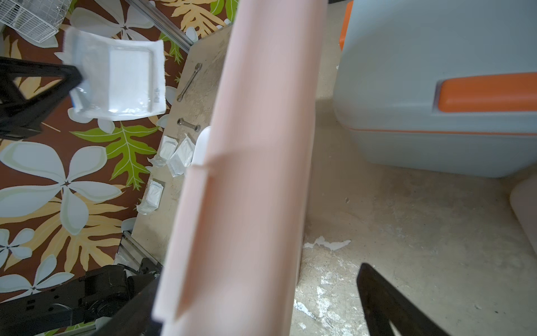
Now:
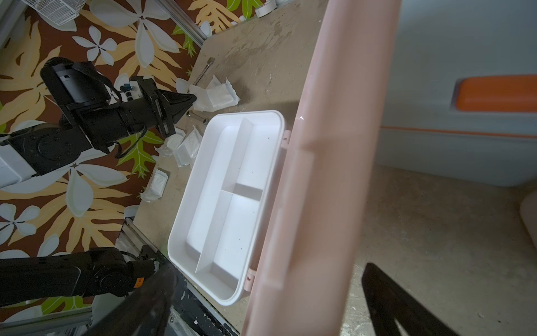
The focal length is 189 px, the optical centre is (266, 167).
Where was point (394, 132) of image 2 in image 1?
[381, 134]
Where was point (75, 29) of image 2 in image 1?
[56, 45]
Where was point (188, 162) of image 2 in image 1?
[183, 171]
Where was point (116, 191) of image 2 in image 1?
[111, 205]
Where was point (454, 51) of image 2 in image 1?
[433, 52]
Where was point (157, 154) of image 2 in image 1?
[150, 164]
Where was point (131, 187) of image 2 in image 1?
[127, 200]
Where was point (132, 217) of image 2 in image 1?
[130, 231]
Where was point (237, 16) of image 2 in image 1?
[222, 19]
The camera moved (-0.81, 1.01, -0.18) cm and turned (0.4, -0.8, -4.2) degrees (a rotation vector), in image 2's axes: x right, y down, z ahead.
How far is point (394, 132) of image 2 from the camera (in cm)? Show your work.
Same point in image 1: (381, 134)
Lens distortion: small
Without the rotation = (381, 134) rotated by (-0.4, 0.8, 4.2) degrees = (387, 144)
Disparity in y = 144 - 132 = 12 px
Pixels from centre = 144 - 167 = -23 px
Depth = (focal length · move down - pixels from centre · move ahead) / disparity = (189 · 1.01 - (-23) · (-0.18)) / 12 = (190.89 - 4.14) / 12 = 186.75 / 12 = 15.6 cm
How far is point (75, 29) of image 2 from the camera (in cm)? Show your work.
Same point in image 1: (56, 45)
Lens distortion: small, but non-square pixels can throw off triangulation
Depth ≈ 53.4 cm
